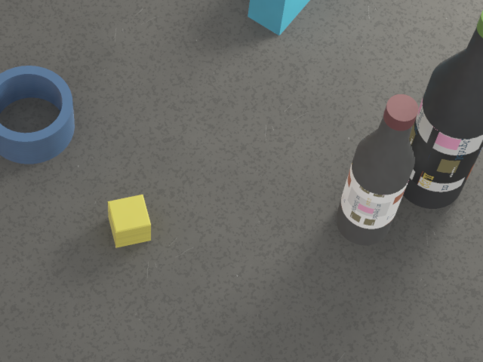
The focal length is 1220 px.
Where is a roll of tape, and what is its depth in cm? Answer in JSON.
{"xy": [47, 137], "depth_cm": 130.7}
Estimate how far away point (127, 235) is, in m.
1.28
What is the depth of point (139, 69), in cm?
141.5
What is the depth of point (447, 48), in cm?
146.1
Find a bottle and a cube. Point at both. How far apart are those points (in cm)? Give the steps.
Bottle: at (379, 175), depth ≈ 119.9 cm
Cube: at (129, 221), depth ≈ 127.6 cm
Gap in the image plane ≈ 25.6 cm
Depth gap = 127.6 - 119.9 = 7.7 cm
Straight-line distance = sqrt(gap in the image plane^2 + depth gap^2) = sqrt(25.6^2 + 7.7^2) = 26.7 cm
